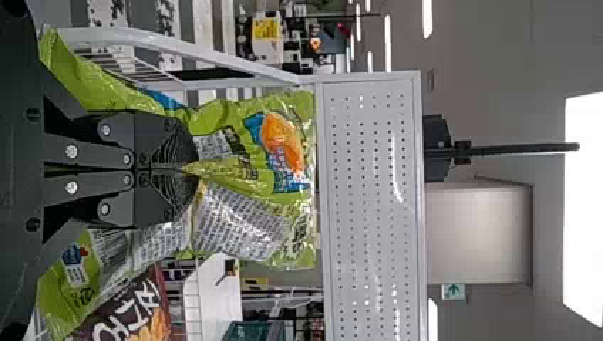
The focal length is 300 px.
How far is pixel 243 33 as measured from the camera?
475.2cm
